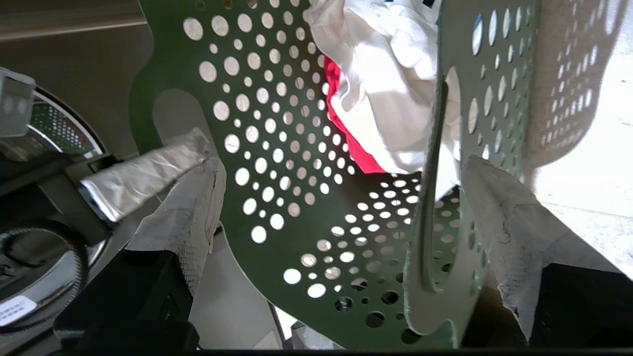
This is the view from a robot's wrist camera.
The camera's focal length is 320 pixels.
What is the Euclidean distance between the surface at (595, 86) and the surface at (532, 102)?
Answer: ~5.5 cm
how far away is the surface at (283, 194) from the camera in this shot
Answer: ~35.1 cm
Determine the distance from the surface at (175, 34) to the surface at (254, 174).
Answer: ~12.4 cm
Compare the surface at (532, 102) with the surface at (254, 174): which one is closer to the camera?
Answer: The surface at (254, 174)
